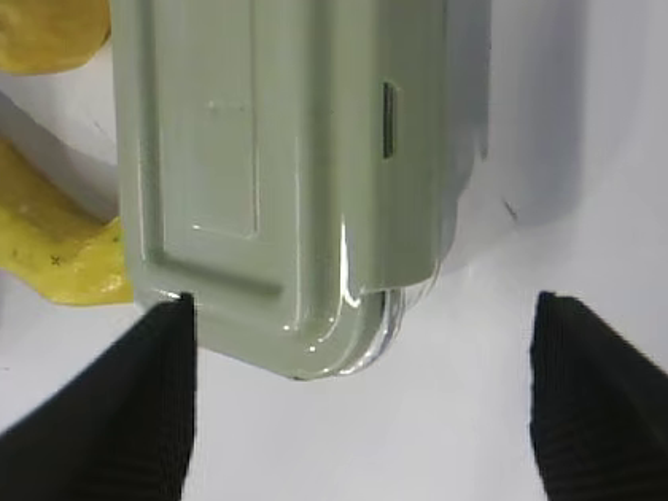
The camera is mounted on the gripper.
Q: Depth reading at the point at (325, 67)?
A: 181 millimeters
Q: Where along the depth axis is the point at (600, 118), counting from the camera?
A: 203 millimeters
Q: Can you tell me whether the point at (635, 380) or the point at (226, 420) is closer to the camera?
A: The point at (635, 380)
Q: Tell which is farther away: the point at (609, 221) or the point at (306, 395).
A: The point at (306, 395)
